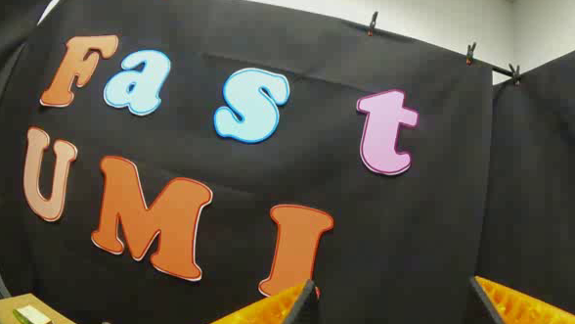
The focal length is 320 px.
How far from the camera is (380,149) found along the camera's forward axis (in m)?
0.72

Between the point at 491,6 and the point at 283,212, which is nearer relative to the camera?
the point at 283,212

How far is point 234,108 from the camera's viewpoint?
2.452 ft

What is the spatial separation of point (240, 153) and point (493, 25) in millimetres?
2150

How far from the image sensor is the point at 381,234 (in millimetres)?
714

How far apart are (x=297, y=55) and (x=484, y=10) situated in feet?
6.22

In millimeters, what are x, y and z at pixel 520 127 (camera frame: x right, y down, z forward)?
(616, -102, 660)

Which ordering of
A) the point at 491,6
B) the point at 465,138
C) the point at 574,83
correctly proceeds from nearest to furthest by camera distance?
the point at 574,83 → the point at 465,138 → the point at 491,6

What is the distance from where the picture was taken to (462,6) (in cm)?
169.9

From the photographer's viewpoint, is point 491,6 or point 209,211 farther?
point 491,6

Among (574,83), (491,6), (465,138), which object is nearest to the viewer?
(574,83)

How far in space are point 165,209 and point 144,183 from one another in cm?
9.0

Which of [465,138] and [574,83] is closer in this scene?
[574,83]

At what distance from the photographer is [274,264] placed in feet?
2.32

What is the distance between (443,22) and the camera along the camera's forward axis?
1697 mm

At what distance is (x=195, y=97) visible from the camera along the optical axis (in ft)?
2.51

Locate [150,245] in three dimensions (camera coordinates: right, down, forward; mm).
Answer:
(-360, 229, 706)

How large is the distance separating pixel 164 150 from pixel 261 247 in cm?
34.5

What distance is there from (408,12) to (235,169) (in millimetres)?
1714

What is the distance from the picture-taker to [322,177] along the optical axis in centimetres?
71.8

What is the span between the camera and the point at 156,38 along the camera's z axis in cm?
83.5

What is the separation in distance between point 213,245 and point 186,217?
0.310 ft

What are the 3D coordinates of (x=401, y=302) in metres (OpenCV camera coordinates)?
(0.263, 0.419, 0.693)
